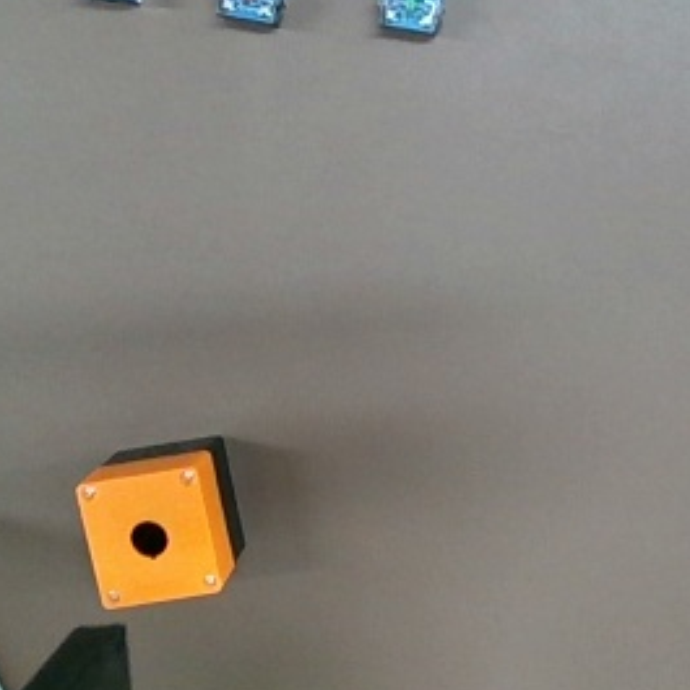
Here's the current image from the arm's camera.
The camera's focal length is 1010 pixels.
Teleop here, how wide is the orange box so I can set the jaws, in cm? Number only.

8.8

